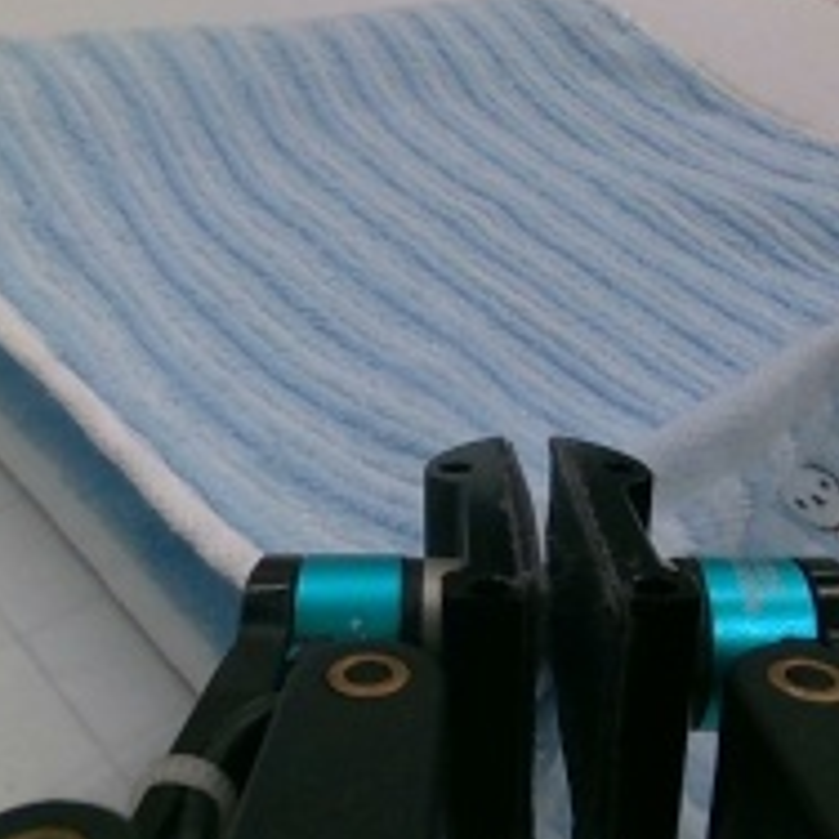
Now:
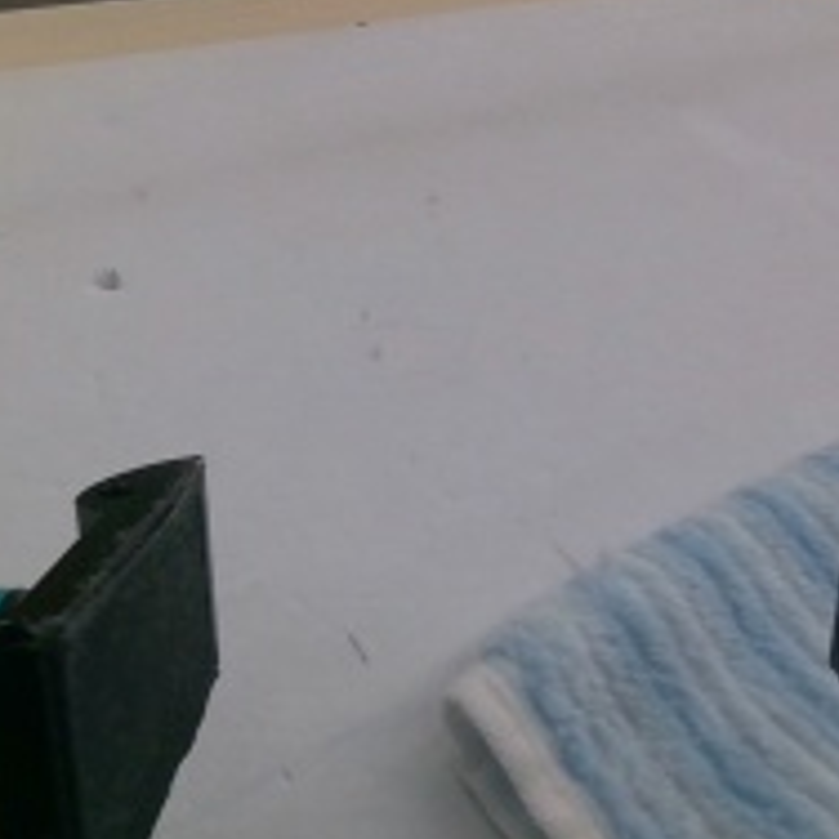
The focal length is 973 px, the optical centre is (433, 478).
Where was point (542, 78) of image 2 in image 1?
out of view
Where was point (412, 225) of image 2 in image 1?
out of view
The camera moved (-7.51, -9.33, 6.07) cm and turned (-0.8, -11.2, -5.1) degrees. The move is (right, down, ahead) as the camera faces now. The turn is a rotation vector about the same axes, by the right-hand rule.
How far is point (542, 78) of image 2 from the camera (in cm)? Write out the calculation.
Same point in image 1: out of view, so can't triangulate
Depth: about 30.2 cm
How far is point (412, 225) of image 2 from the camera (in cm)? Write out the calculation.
Same point in image 1: out of view, so can't triangulate
Depth: about 23.7 cm
